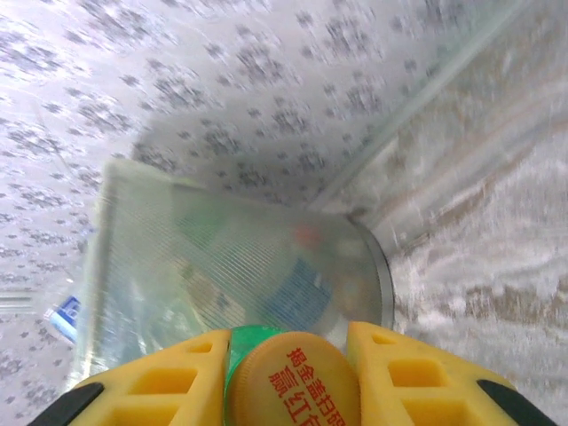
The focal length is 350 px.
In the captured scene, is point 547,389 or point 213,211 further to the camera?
point 213,211

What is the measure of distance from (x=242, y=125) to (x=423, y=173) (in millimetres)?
207

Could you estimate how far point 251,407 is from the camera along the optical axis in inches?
2.78

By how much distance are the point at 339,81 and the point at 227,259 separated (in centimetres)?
22.4

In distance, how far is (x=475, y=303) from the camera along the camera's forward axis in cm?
28.8

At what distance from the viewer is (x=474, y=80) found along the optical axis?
1.023ft

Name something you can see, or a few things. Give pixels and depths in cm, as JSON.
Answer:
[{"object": "orange cap", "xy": [293, 381], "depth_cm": 7.4}]

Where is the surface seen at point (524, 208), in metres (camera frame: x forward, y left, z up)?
(0.263, -0.183, 0.004)

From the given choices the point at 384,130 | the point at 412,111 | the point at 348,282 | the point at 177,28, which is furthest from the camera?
the point at 384,130

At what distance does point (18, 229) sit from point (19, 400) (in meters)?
0.360

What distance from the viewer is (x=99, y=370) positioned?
0.211m

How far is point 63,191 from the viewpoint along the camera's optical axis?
454mm

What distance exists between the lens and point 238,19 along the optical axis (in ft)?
0.971

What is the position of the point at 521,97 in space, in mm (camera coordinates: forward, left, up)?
(273, -188, 93)

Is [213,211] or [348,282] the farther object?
[348,282]

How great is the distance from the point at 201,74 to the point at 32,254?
0.473 m

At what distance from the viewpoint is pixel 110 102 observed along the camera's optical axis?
13.69 inches

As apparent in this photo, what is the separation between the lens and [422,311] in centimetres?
33.4
